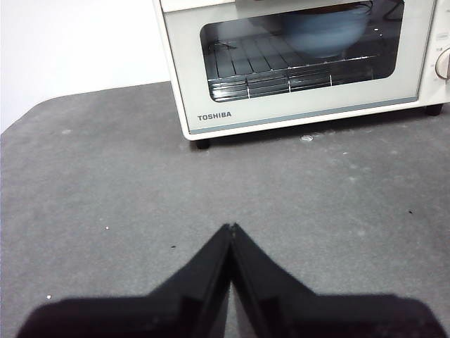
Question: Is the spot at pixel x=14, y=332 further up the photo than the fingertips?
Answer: No.

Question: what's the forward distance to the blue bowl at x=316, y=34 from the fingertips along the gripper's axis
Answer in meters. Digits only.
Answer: 0.277

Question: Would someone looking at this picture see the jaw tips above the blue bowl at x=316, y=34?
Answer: No.

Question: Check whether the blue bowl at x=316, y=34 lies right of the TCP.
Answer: Yes.

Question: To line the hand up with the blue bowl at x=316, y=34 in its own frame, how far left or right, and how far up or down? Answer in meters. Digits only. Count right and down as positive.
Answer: (0.094, -0.086)

